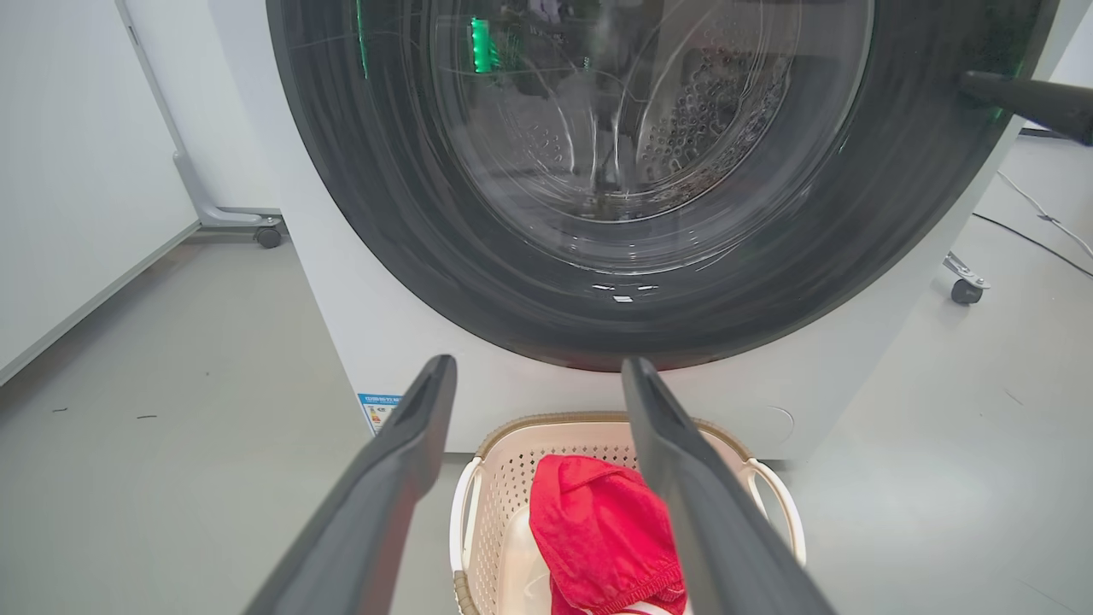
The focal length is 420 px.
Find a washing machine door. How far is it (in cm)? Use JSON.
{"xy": [598, 330], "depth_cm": 38.0}
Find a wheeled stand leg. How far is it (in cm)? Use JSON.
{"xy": [268, 234], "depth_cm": 110.8}
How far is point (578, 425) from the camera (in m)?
0.461
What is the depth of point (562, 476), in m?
0.365
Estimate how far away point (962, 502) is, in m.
0.548
